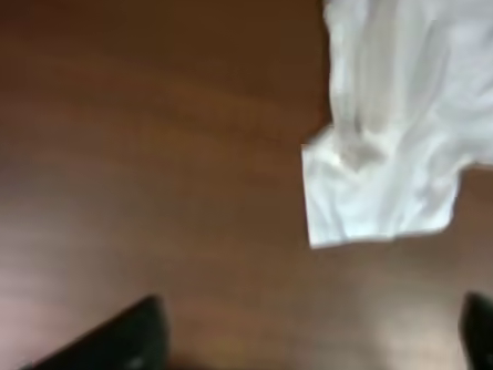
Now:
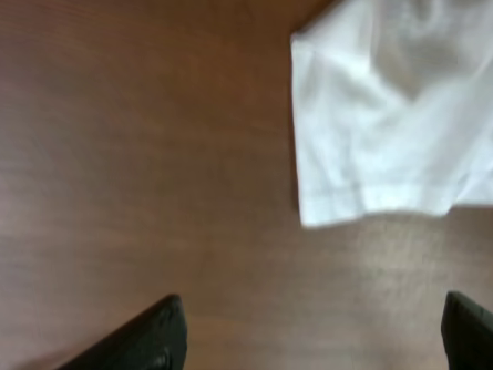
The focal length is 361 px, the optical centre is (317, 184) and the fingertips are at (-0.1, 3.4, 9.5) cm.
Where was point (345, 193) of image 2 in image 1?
[334, 227]
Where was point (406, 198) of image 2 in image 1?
[369, 229]
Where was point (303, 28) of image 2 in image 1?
[306, 141]
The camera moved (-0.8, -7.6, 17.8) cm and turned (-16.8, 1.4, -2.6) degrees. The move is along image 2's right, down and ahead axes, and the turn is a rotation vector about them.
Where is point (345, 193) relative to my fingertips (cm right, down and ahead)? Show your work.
Match in image 1: (334, 227)
Lens distortion: small
With the camera's turn undone = (334, 227) rotated by (16.8, -1.4, 2.6) degrees = (326, 121)
Shift in y = 121 - 193 = -72 px
Pixels from centre = 121 - 184 = -63 px
Depth = (focal length * move down - pixels from centre * move ahead) / shift = (361 * (-7.6) - (-63) * 17.8) / (-72) = (-2743.6 - (-1121.4)) / (-72) = -1622.2 / (-72) = 22.5 cm
Right of the camera = (x - centre x) * depth / focal length = (345 - 317) * 22.5 / 361 = 1.7 cm
Down from the camera = (y - centre y) * depth / focal length = (193 - 184) * 22.5 / 361 = 0.6 cm
Offset = (right, down, depth) - fingertips = (1.7, 0.6, 22.5) - (-0.1, 3.4, 9.5) = (1.8, -2.8, 13.0) cm
If I closed now, would that point be between the fingertips? no
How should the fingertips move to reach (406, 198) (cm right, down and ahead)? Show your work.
Match in image 1: (369, 229)
Lens distortion: small
With the camera's turn undone = (369, 229) rotated by (16.8, -1.4, 2.6) degrees = (361, 125)
Shift in y = 125 - 198 = -73 px
Pixels from centre = 125 - 184 = -59 px
Depth = (focal length * move down - pixels from centre * move ahead) / shift = (361 * (-7.6) - (-59) * 17.8) / (-73) = (-2743.6 - (-1050.2)) / (-73) = -1693.4 / (-73) = 23.2 cm
Right of the camera = (x - centre x) * depth / focal length = (406 - 317) * 23.2 / 361 = 5.7 cm
Down from the camera = (y - centre y) * depth / focal length = (198 - 184) * 23.2 / 361 = 0.9 cm
Offset = (right, down, depth) - fingertips = (5.7, 0.9, 23.2) - (-0.1, 3.4, 9.5) = (5.8, -2.5, 13.7) cm
If I closed now, would that point be between the fingertips? no
